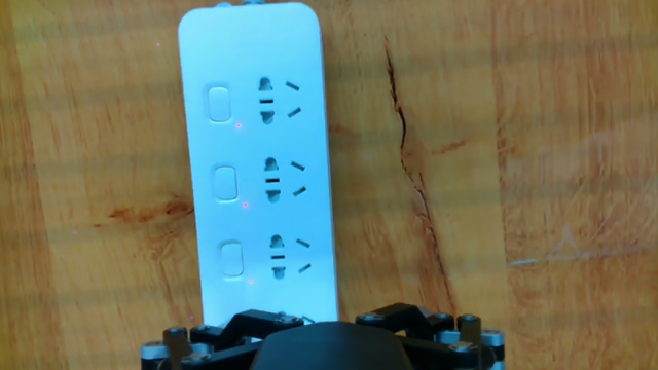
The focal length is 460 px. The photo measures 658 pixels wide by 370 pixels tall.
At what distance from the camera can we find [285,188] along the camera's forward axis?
0.822 ft

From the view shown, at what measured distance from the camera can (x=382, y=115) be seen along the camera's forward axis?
0.274 meters

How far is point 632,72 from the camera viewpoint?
26.9 cm

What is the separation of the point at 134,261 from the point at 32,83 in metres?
0.121

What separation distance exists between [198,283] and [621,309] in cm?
25.8

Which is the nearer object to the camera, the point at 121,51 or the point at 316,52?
the point at 316,52

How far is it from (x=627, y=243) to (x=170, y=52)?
0.964 ft

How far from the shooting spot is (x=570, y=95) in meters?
0.271

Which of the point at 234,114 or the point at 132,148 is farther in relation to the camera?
the point at 132,148

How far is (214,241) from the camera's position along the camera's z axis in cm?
25.4

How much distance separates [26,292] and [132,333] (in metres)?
0.070

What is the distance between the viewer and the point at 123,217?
282 millimetres

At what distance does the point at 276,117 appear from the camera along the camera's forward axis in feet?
0.809

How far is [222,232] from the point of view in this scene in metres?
0.253

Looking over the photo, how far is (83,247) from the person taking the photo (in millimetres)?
285

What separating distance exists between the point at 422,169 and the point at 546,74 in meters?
0.089

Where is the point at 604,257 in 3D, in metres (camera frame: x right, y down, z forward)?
(0.163, 0.040, 0.280)

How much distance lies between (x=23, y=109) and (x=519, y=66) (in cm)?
29.4

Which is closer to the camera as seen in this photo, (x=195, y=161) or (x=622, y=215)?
(x=195, y=161)

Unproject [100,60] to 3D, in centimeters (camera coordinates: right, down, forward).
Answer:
(-13.6, -7.7, 27.3)

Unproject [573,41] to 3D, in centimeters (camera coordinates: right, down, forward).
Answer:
(13.8, -8.6, 26.8)
